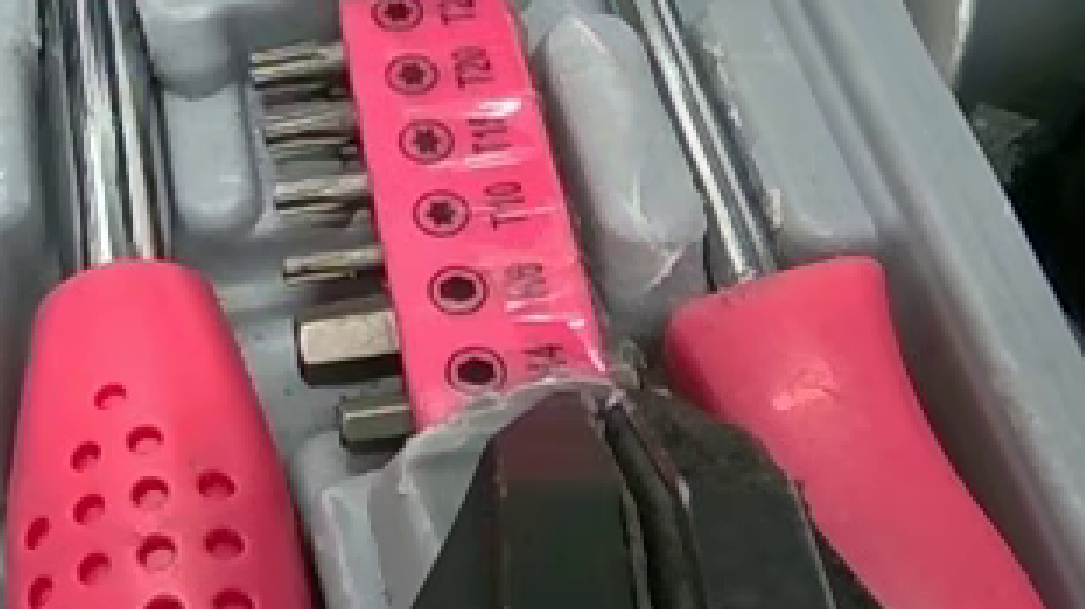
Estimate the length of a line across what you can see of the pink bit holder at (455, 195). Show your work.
Physical size ≈ 1.6 cm
Endpoints: (372, 212), (561, 175)
Size in pixels = √((561 - 372)² + (212 - 175)²) = 193 px
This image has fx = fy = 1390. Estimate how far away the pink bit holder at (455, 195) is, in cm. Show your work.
Depth = focal length · physical size / size in pixels = 1390 · 1.6 / 193 = 11.5 cm
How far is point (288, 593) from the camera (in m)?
0.096
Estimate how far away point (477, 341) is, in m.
0.105
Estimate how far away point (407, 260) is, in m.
0.109
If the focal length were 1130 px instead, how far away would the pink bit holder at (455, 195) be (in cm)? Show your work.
Depth = focal length · physical size / size in pixels = 1130 · 1.6 / 193 = 9.4 cm
